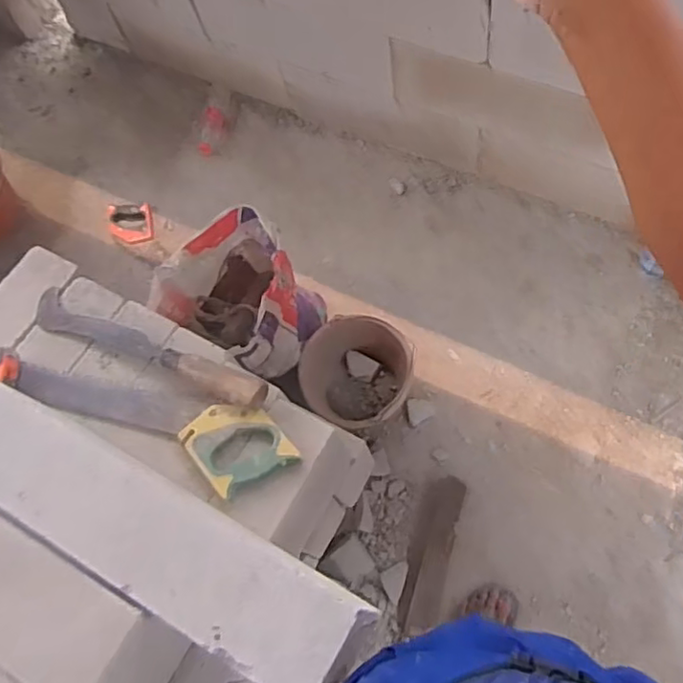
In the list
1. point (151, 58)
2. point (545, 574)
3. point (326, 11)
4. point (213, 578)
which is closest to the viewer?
point (213, 578)

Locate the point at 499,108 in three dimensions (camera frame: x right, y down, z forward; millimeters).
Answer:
(383, -561, 1438)

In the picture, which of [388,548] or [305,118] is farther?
[305,118]

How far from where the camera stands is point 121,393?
96.4 cm

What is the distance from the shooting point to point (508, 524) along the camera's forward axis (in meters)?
1.370

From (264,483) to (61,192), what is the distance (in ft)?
4.271

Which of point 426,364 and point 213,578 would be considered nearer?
point 213,578

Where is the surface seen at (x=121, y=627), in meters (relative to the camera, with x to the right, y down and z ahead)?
(-0.202, 0.267, 0.650)

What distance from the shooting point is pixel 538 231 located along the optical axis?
160.0 cm

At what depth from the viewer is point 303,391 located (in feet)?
4.785

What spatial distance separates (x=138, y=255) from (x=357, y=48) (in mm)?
822

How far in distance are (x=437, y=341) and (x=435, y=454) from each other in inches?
11.41

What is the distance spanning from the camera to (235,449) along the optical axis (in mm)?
901

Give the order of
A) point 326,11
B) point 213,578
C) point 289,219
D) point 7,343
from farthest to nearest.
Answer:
1. point 289,219
2. point 326,11
3. point 7,343
4. point 213,578

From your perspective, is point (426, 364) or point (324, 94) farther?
point (324, 94)

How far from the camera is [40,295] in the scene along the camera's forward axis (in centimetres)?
105.0

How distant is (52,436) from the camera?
74.8cm

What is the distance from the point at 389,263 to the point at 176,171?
702 mm

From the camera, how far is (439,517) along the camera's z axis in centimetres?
138.8

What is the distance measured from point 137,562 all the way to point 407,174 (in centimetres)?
134.0

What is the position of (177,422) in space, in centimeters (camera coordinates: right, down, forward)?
(-22.6, 11.0, 93.9)

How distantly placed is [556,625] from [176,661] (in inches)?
32.01

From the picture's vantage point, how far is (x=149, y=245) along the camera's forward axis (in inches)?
71.54
